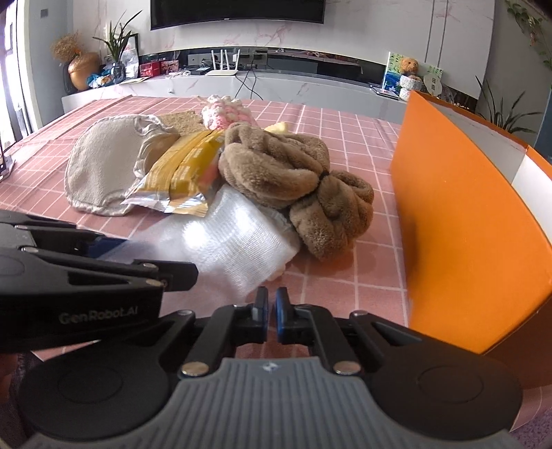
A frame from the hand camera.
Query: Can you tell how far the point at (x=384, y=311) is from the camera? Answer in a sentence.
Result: I'd estimate 16.3 cm.
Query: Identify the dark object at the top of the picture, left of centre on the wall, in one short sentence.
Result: It is a flat-screen TV.
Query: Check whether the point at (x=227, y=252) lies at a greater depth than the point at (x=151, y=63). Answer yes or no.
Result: No.
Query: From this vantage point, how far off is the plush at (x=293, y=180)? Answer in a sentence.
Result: I'd estimate 14.7 cm.
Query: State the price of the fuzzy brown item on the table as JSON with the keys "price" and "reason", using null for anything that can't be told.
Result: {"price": null, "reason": "The price can't be told from the photo."}
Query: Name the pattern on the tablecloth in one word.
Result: Checked
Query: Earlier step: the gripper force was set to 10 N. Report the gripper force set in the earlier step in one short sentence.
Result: The gripper force was set to 10 N.
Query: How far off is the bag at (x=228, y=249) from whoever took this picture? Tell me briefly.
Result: Around 16.8 cm.
